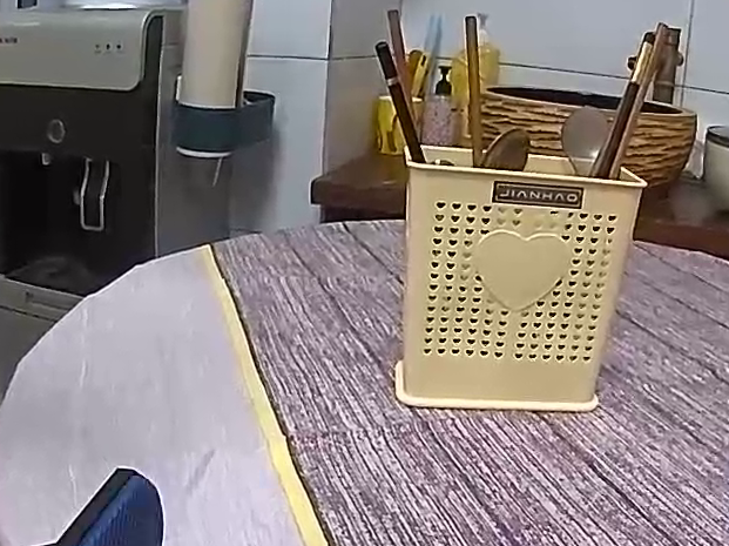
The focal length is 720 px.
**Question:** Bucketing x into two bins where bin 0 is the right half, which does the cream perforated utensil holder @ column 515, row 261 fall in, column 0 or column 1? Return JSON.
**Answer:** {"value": "column 0"}

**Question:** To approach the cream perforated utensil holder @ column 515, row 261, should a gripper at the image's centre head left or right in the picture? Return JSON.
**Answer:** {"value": "right"}

